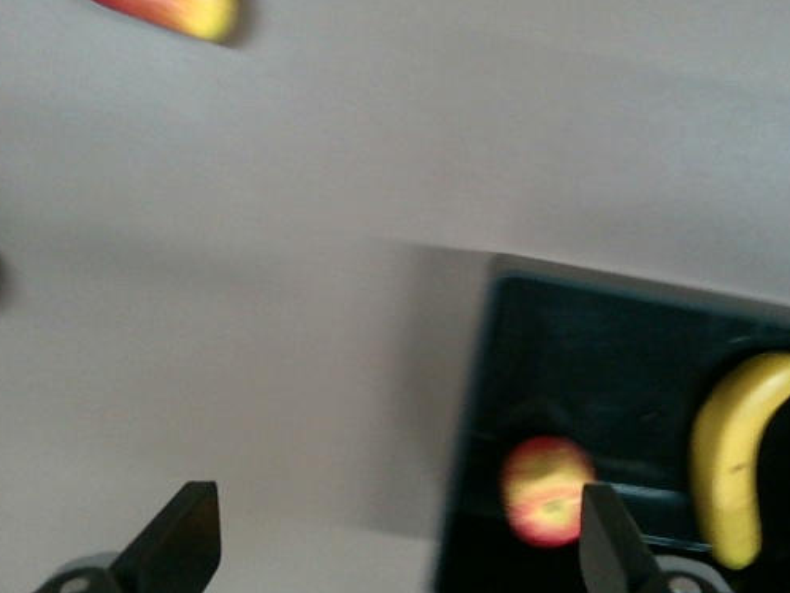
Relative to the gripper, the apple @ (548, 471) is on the right.
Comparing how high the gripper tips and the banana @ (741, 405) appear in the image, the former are lower.
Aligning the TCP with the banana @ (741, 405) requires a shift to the right.
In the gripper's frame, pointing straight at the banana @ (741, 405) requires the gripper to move down.
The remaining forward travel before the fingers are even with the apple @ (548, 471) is 10.7 inches.
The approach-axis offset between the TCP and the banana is 11.1 inches.
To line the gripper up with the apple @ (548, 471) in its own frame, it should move 3.5 inches to the right and 3.8 inches down.
